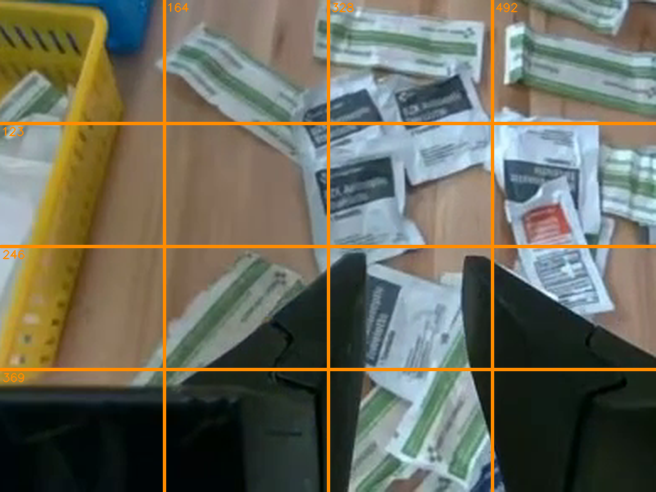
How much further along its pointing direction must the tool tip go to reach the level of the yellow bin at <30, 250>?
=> about 6.9 centimeters
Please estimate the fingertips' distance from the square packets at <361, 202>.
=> about 13.9 centimeters
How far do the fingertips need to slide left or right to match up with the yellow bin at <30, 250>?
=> left by 12.6 centimeters
